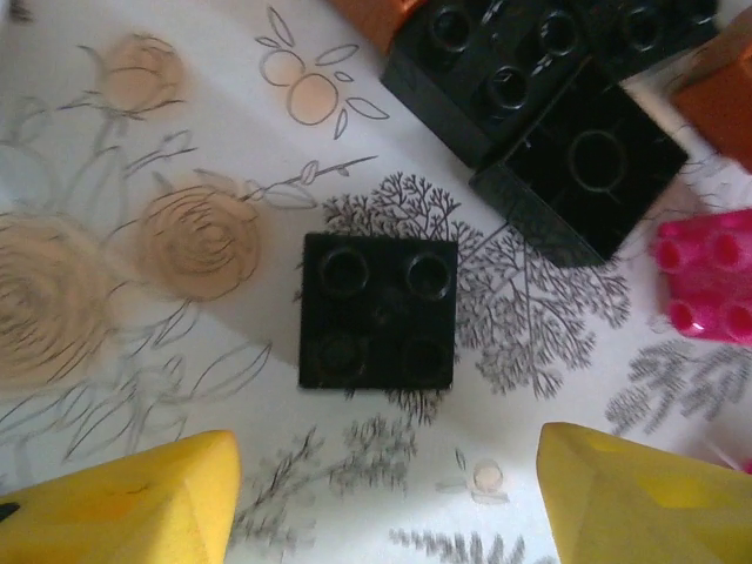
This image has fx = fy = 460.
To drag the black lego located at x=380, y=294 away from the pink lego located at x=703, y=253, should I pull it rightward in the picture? No
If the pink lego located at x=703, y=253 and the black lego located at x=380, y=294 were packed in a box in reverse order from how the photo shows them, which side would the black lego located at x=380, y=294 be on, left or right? Right
